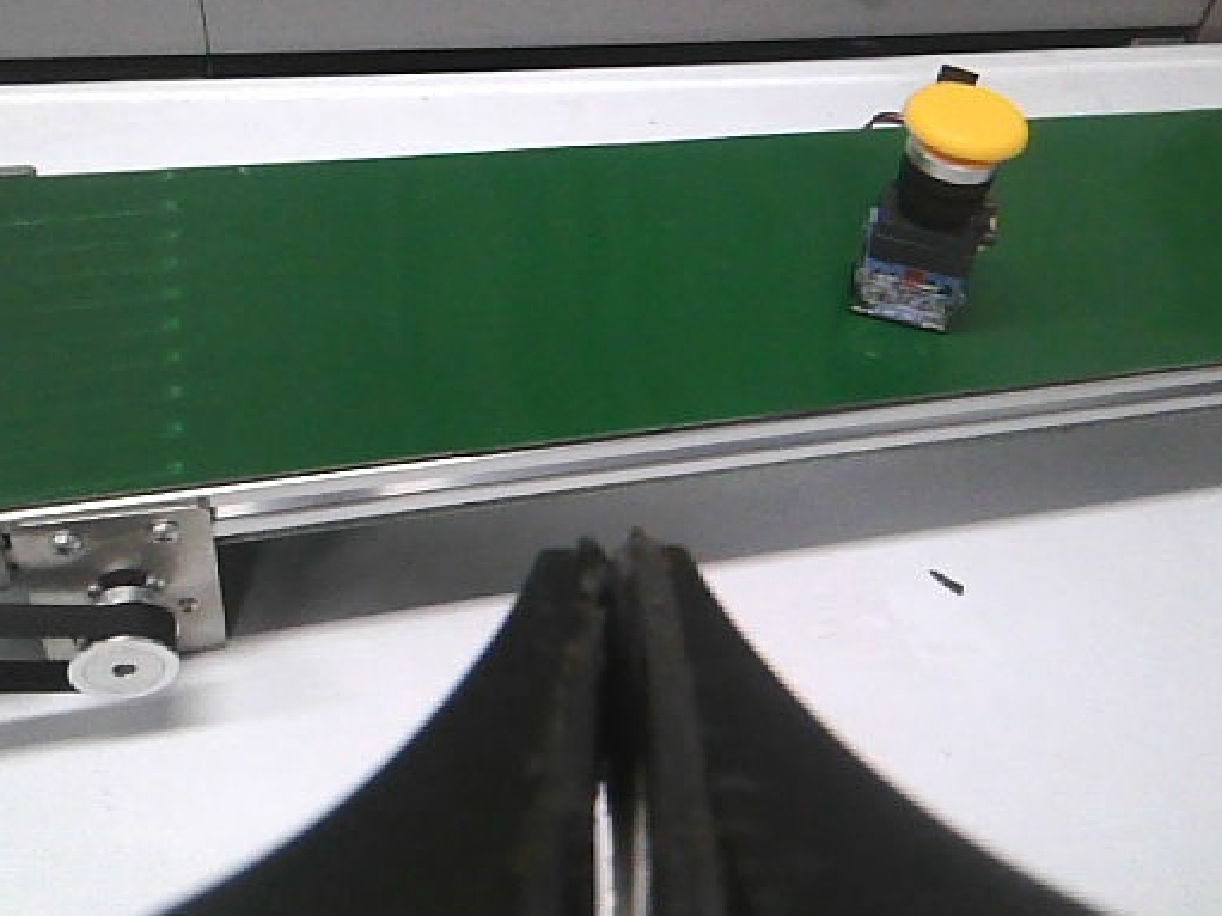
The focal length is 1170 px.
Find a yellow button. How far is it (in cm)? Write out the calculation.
Position in the image: (967, 123)
Edges: (905, 121), (1027, 121)
Span in the image = 1027 - 905 = 122 px
Real span ≈ 3.8 cm
Distance from the camera = focal length · real span / span in the image = 1170 · 3.8 / 122 = 36.4 cm
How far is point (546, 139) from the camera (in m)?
0.582
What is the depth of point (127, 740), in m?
0.337
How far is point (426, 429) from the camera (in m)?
0.342
